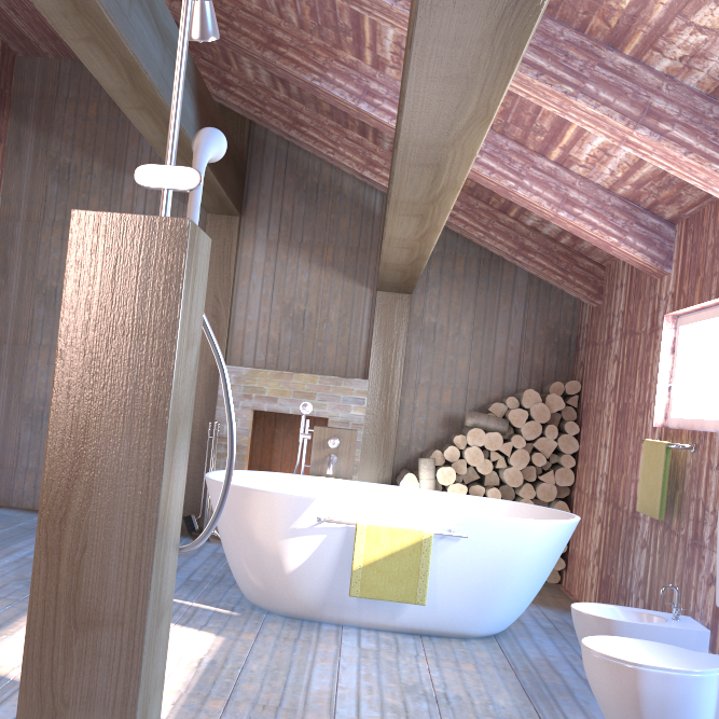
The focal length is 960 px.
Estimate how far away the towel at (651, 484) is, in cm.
454.7
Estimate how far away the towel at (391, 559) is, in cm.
457.6
